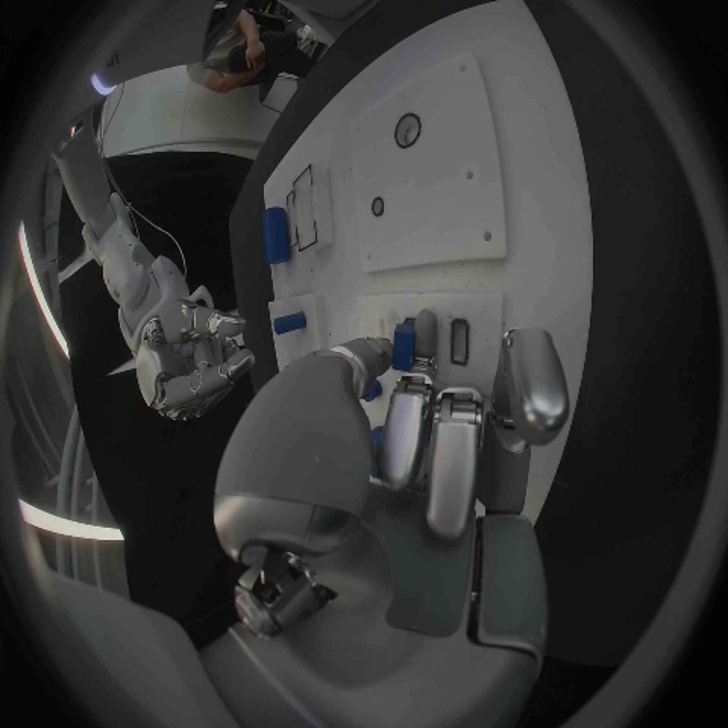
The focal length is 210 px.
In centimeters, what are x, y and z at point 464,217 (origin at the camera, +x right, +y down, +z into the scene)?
(5.6, -6.6, 9.8)

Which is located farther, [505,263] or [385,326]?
[385,326]

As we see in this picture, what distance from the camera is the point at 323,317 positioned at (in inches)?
8.94

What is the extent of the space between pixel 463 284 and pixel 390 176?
0.260 feet

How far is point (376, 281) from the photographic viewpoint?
0.546 feet

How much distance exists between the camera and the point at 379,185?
131mm

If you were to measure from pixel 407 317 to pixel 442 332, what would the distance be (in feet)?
0.092

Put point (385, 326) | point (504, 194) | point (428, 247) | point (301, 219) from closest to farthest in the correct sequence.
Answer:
point (504, 194) → point (428, 247) → point (385, 326) → point (301, 219)

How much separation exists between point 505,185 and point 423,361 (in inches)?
3.87

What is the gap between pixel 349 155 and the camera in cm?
15.2

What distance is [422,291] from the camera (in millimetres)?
139

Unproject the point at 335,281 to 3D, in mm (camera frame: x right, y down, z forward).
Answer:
(-31, -67, 204)

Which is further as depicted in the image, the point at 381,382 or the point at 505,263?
the point at 381,382

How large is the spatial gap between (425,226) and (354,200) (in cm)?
8.1

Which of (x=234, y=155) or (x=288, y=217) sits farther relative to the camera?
(x=234, y=155)

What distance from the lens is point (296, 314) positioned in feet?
0.758

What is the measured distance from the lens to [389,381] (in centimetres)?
18.1

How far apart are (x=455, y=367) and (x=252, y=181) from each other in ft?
1.565

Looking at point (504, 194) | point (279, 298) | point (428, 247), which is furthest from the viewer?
point (279, 298)

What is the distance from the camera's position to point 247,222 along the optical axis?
38.3 centimetres

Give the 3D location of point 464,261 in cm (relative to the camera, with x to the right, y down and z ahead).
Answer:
(6.1, -5.0, 11.3)

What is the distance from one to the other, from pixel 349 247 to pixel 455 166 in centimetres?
11.0

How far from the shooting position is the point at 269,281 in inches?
13.42
